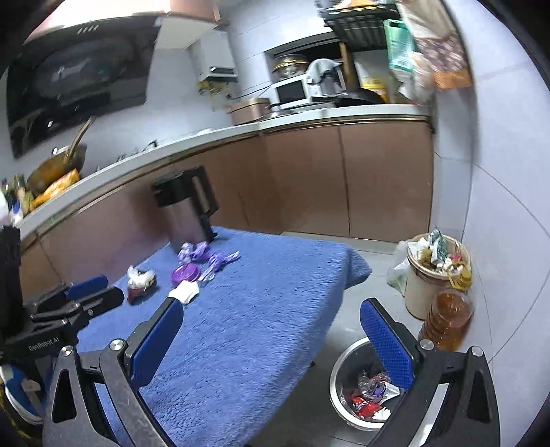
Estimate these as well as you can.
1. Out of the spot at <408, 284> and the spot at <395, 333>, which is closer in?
The spot at <395, 333>
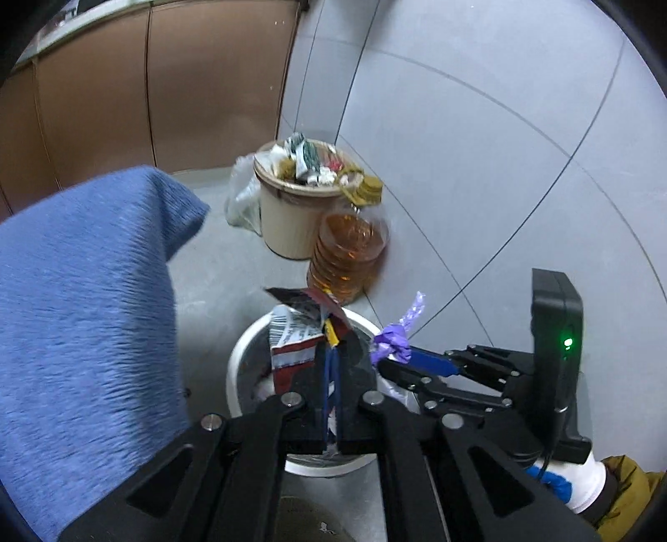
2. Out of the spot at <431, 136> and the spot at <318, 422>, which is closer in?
The spot at <318, 422>
